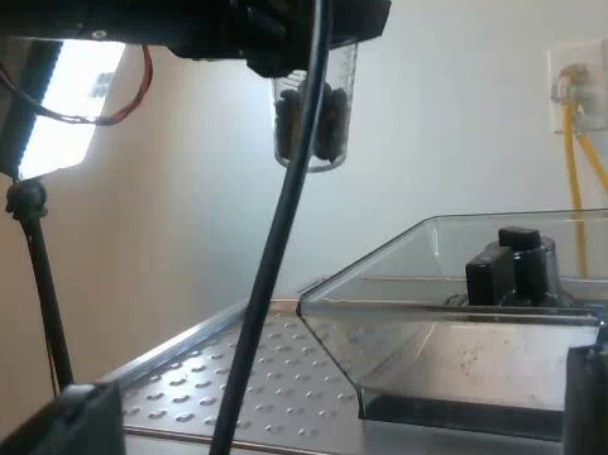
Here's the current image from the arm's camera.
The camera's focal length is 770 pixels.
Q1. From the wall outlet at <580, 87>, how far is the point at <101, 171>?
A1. roughly 92.3 cm

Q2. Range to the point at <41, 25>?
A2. Roughly 30.0 cm from the viewpoint.

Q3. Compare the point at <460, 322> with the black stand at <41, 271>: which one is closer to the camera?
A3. the point at <460, 322>

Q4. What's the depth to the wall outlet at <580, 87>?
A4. 107.4 cm, roughly.

